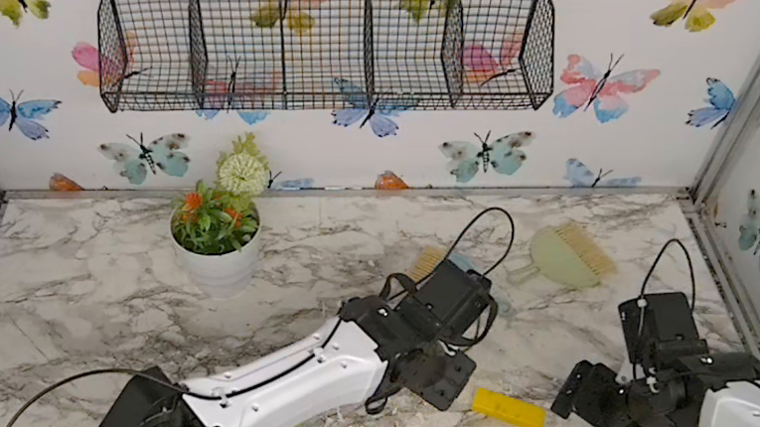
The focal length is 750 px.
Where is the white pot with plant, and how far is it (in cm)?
(216, 222), 97.6 cm
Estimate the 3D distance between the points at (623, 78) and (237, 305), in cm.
66.1
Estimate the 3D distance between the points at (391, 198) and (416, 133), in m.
0.11
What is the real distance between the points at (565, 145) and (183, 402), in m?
0.88
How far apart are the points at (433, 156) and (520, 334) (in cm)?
33.2
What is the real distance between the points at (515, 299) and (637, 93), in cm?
36.5
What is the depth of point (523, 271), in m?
1.14
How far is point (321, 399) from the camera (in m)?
0.59
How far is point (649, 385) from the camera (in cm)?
64.7
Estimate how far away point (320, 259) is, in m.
1.15
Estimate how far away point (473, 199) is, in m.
1.24
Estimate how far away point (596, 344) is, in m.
1.06
